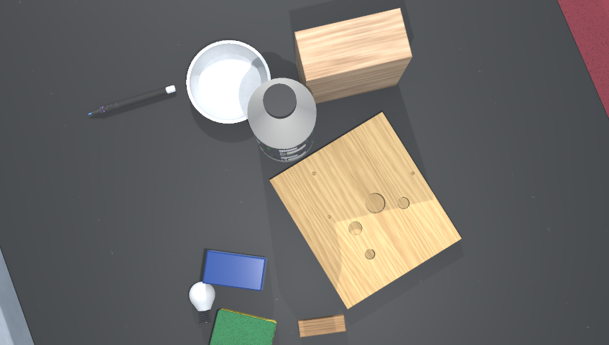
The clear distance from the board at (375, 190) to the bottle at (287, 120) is 0.005 meters.
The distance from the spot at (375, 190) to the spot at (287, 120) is 0.195 meters.
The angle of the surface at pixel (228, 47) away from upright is 27°.
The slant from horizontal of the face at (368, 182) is 0°.
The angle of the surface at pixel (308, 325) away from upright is 90°.
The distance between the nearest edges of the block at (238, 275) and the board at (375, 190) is 0.048 meters.
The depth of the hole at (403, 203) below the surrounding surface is 0.009 meters.
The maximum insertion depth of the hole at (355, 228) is 0.008 meters.
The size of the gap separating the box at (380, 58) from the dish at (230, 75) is 0.032 meters.
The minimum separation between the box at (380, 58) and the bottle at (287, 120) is 0.006 meters.
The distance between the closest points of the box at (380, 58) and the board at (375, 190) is 0.029 meters.
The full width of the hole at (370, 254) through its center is 0.012 meters.
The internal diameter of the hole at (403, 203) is 0.014 meters.
